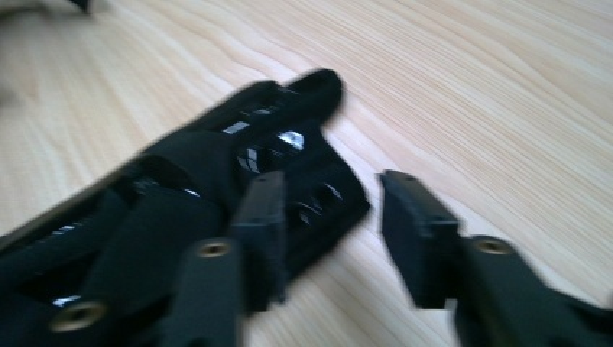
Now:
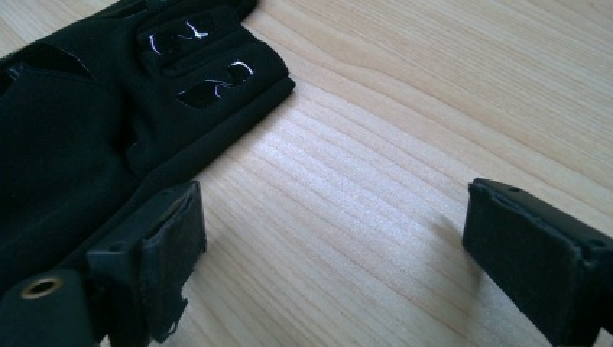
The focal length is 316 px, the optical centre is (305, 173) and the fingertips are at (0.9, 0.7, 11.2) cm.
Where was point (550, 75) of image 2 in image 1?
out of view
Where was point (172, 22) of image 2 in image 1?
[266, 136]
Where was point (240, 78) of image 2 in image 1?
[325, 202]
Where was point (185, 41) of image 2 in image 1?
[278, 156]
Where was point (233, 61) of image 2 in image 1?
[321, 183]
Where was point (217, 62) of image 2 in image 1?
[306, 183]
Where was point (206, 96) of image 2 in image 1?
[293, 219]
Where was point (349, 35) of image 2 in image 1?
[427, 153]
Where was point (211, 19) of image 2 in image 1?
[300, 134]
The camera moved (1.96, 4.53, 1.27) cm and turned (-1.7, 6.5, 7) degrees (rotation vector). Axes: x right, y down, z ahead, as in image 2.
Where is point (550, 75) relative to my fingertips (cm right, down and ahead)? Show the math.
Match in image 1: out of view, so can't triangulate
Depth by eye ≈ 14.0 cm
Right of the camera ≈ 11.0 cm
Down from the camera ≈ -4.4 cm
Offset = (right, down, depth) - fingertips = (11.0, -4.4, 14.0) - (0.9, 0.7, 11.2) = (10.1, -5.1, 2.8) cm
Between the fingers? no
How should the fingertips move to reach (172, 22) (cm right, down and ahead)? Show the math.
Match in image 1: (266, 136)
Lens distortion: small
Corrected for the turn = (266, 136) rotated by (1.7, -6.5, -7) degrees = (224, 133)
Parallax in y = 133 - 22 = 111 px
Pixels from centre = 133 - 173 = -40 px
Depth = (focal length · move down - pixels from centre · move ahead) / parallax = (316 · 4.53 - (-40) · 1.27) / 111 = (1431.48 - (-50.8)) / 111 = 1482.28 / 111 = 13.4 cm
Right of the camera = (x - centre x) · depth / focal length = (172 - 305) · 13.4 / 316 = -5.6 cm
Down from the camera = (y - centre y) · depth / focal length = (22 - 173) · 13.4 / 316 = -6.4 cm
Offset = (right, down, depth) - fingertips = (-5.6, -6.4, 13.4) - (0.9, 0.7, 11.2) = (-6.5, -7.1, 2.2) cm
Between the fingers? no
